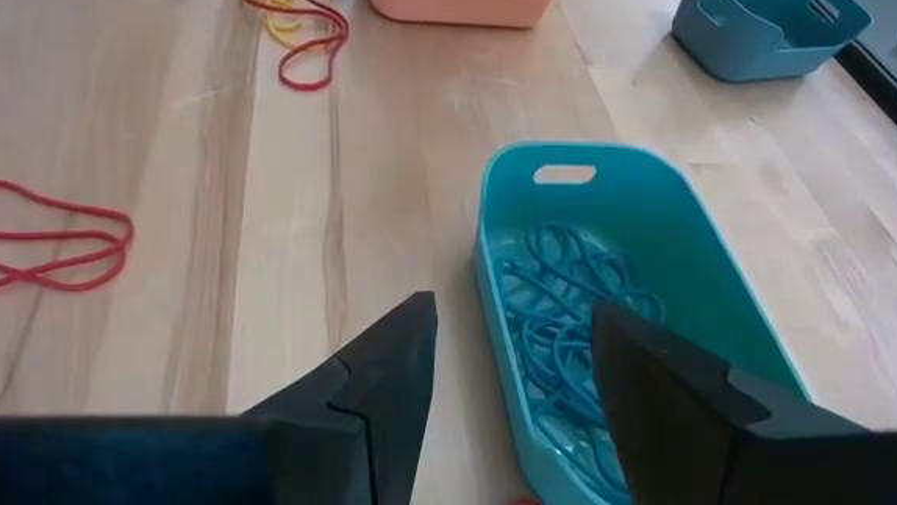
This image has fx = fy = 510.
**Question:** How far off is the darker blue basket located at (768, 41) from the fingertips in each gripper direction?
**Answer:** 21.9 cm right, 5.5 cm up, 31.6 cm forward

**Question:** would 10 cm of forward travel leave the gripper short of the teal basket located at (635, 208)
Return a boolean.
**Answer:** True

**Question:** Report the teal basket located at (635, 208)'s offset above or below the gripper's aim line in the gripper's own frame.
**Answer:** 2.6 cm down

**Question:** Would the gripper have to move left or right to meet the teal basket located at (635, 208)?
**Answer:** Right

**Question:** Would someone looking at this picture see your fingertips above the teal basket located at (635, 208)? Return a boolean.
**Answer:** False

